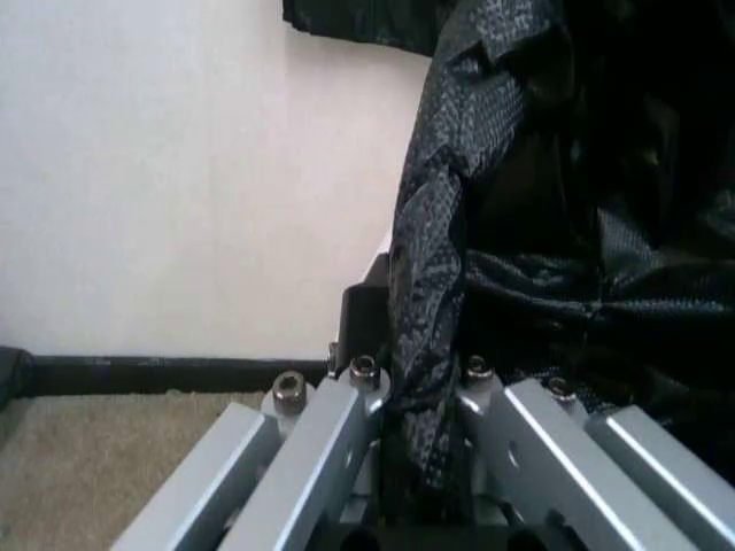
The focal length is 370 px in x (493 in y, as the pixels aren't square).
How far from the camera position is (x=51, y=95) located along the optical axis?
1.154 feet

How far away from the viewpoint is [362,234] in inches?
18.82

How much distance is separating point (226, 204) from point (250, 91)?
0.105 metres

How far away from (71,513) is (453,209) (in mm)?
543

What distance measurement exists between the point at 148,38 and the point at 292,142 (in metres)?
0.149

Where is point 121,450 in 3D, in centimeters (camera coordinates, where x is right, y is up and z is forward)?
(-32.4, -16.8, 48.7)

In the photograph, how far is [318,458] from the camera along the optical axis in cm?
7.0

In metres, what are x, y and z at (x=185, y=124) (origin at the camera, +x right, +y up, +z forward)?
(-0.188, 0.120, 0.383)

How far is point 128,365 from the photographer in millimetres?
514

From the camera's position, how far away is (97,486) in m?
0.456

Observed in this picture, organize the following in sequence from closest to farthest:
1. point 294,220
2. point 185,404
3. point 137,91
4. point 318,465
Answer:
point 318,465
point 137,91
point 294,220
point 185,404

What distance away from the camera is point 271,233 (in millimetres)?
458

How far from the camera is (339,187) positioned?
443 mm

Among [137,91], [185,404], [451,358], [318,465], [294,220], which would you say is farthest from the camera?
[185,404]

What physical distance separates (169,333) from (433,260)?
0.504 metres

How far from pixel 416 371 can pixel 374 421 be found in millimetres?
14

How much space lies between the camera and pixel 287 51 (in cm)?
36.6

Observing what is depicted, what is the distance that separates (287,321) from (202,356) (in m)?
0.130

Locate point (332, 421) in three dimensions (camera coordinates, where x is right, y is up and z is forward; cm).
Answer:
(-0.7, -2.2, 7.9)

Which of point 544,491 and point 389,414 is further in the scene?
point 389,414

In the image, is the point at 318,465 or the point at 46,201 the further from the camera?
the point at 46,201

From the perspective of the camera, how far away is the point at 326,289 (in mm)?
511

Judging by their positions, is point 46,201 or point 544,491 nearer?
point 544,491
